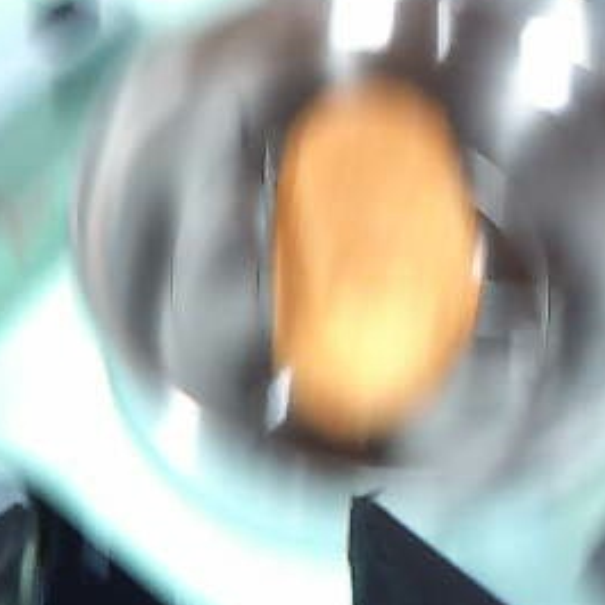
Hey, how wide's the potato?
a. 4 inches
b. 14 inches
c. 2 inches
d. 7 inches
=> c.
